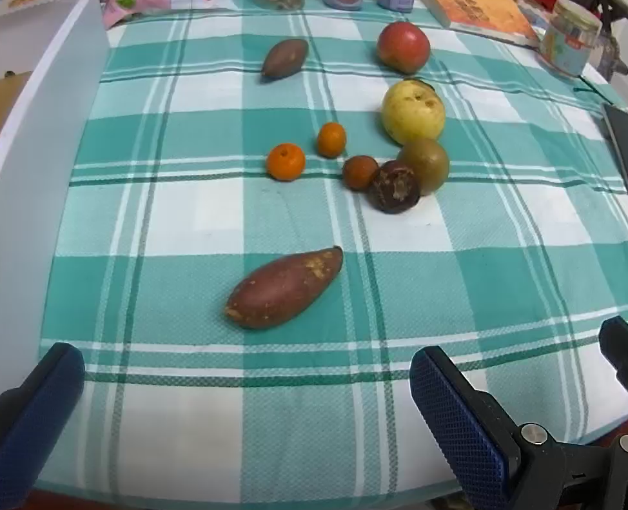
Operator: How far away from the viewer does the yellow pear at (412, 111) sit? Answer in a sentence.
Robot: From the lens, the yellow pear at (412, 111) is about 0.344 m away.
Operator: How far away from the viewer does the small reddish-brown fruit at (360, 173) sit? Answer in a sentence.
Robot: From the lens, the small reddish-brown fruit at (360, 173) is about 0.319 m away.
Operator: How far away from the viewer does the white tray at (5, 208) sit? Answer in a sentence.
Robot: From the lens, the white tray at (5, 208) is about 0.192 m away.
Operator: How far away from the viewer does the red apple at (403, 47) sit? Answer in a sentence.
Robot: From the lens, the red apple at (403, 47) is about 0.419 m away.
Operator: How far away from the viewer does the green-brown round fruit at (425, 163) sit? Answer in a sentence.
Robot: From the lens, the green-brown round fruit at (425, 163) is about 0.317 m away.
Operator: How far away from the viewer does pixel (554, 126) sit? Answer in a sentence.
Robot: From the lens, pixel (554, 126) is about 0.444 m away.
